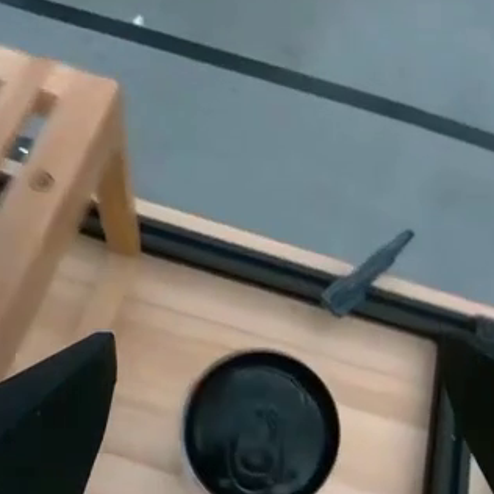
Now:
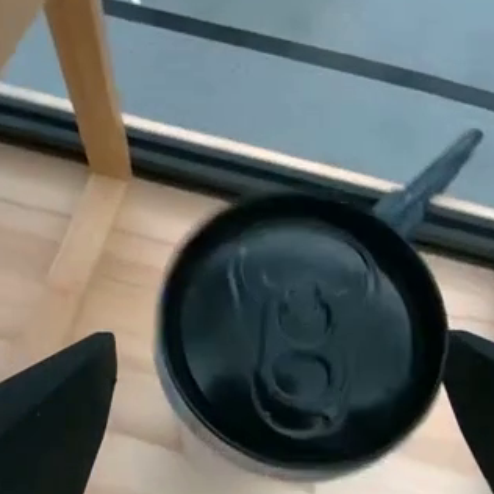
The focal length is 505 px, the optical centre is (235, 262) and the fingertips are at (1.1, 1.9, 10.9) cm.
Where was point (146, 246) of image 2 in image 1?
[149, 311]
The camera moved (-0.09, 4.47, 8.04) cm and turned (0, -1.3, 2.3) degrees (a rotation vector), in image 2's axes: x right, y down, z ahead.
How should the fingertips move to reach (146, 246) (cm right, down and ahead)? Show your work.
In image 1: (149, 311)
Lens distortion: small
With the camera's turn undone = (149, 311) rotated by (0, 1.3, -2.3) degrees = (163, 314)
Disparity in y = 314 - 246 = 68 px
Pixels from centre = 314 - 262 = 52 px
Depth = (focal length × move down - pixels from centre × move ahead) / disparity = (505 × 4.47 - 52 × 8.04) / 68 = (2257.35 - 418.08) / 68 = 1839.27 / 68 = 27.0 cm
Right of the camera = (x - centre x) × depth / focal length = (146 - 235) × 27.0 / 505 = -4.8 cm
Down from the camera = (y - centre y) × depth / focal length = (246 - 262) × 27.0 / 505 = -0.9 cm
Offset = (right, down, depth) - fingertips = (-4.8, -0.9, 27.0) - (1.1, 1.9, 10.9) = (-5.9, -2.8, 16.1) cm
Between the fingers? no
